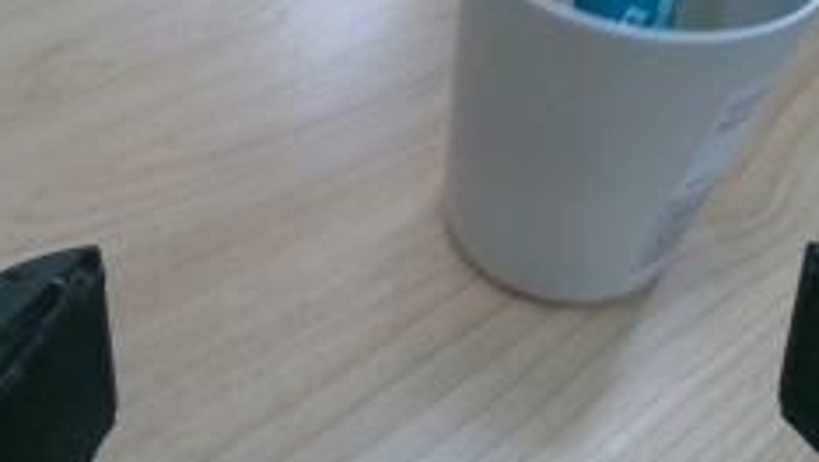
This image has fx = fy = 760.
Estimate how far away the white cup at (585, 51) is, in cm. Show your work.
True span ≈ 6.8 cm
Edge pixels: (460, 41), (784, 67)
Span in the image = √((784 - 460)² + (67 - 41)²) = 325 px
Depth = focal length × true span / span in the image = 760 × 6.8 / 325 = 15.9 cm
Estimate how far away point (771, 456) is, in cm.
18.7
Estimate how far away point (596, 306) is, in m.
0.215
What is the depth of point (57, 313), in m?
0.079
